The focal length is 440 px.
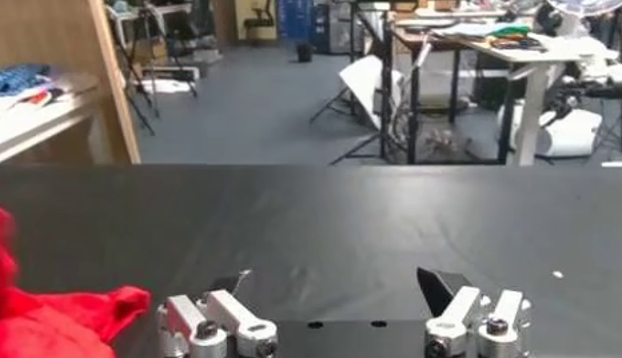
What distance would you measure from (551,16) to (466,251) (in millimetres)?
2354

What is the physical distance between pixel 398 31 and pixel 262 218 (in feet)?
6.871

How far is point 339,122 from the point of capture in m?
3.406

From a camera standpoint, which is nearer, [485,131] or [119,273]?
[119,273]

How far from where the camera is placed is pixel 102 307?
1.191 feet

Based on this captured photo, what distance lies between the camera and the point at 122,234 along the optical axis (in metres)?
0.496

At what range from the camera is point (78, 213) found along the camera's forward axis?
21.53 inches

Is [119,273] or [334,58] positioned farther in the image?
[334,58]

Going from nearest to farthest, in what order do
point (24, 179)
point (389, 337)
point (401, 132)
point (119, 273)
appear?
1. point (389, 337)
2. point (119, 273)
3. point (24, 179)
4. point (401, 132)

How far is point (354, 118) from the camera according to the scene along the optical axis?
3493 millimetres

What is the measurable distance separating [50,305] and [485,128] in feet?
10.317

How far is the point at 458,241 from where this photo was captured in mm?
454

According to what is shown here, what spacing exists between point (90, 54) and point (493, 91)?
315.8cm

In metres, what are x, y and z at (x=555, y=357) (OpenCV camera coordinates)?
(0.178, 0.129, 0.314)

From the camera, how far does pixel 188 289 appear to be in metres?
0.405

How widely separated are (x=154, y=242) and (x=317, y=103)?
3.520 metres

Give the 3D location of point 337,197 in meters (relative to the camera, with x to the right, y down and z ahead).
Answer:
(0.033, 0.023, 0.552)

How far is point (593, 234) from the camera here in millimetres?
451

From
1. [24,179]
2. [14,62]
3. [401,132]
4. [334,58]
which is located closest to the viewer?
[24,179]

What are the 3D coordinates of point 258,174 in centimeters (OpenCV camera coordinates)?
(-7.4, -0.7, 62.5)

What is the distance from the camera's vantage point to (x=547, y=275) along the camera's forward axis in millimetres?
396

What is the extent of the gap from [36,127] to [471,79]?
3.568 meters

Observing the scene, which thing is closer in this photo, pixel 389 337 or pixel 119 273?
pixel 389 337
